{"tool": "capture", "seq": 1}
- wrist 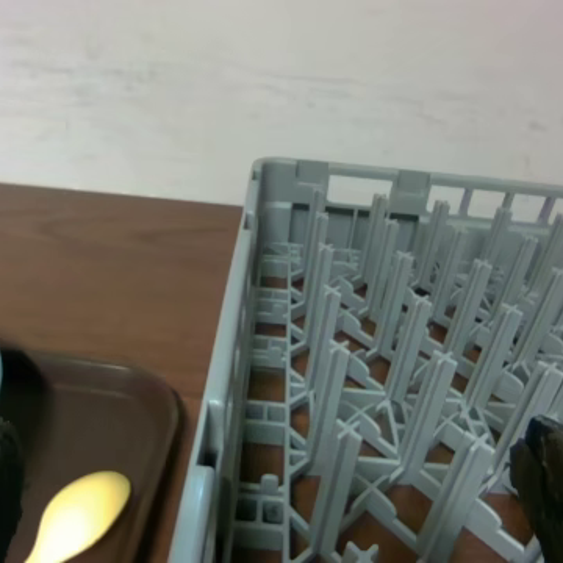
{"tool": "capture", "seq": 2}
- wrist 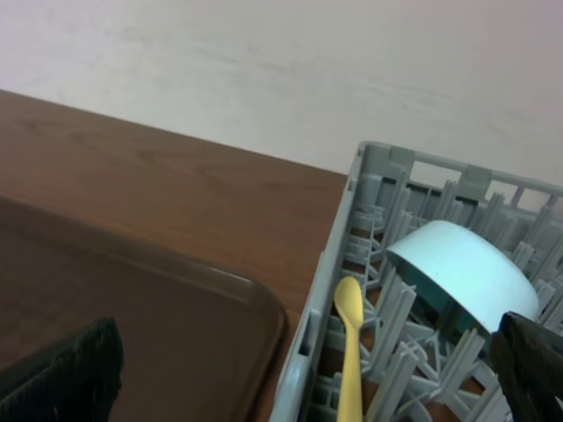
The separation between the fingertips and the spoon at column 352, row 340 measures 204 mm.
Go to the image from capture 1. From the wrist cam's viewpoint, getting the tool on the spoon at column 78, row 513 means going down.
